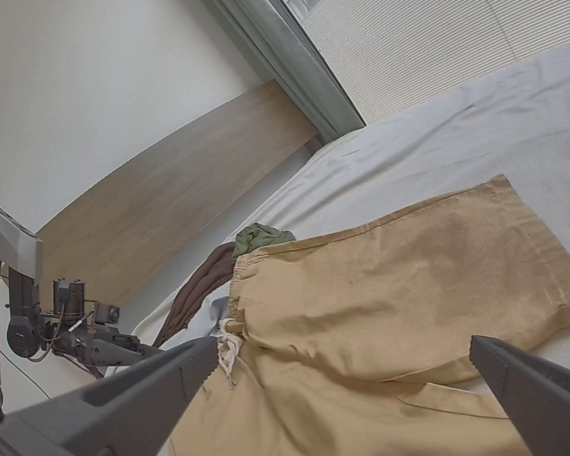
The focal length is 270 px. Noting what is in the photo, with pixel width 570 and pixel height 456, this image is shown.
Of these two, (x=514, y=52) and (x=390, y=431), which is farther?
(x=514, y=52)

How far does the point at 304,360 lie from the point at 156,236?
901mm

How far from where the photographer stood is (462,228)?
10.18 inches

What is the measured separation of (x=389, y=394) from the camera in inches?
7.34

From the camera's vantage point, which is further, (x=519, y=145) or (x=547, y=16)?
(x=547, y=16)

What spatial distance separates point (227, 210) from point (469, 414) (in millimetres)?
1141

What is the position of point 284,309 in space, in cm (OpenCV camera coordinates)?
(-0.3, 10.1, 33.6)

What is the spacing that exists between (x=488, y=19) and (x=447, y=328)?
43.60 inches

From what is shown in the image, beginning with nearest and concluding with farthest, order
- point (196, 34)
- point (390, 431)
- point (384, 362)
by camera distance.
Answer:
point (390, 431) < point (384, 362) < point (196, 34)

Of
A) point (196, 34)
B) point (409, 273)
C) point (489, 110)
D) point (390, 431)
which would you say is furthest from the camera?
point (196, 34)

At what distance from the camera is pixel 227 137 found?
3.944 feet

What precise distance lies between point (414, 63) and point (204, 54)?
3.440 ft

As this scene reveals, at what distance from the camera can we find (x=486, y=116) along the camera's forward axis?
0.433 m

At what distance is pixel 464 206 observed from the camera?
285 mm

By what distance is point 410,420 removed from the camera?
15.5 centimetres

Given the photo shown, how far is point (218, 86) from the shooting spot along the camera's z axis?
1.289 metres

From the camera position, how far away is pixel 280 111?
53.37 inches

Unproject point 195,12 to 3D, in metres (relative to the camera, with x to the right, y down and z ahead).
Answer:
(-0.557, -1.161, 1.246)

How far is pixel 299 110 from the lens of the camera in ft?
4.610

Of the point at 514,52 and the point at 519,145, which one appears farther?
the point at 514,52

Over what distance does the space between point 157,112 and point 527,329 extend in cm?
136.0

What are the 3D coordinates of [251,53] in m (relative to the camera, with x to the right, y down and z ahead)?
(-0.218, -0.936, 1.327)

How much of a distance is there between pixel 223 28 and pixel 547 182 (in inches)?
66.20
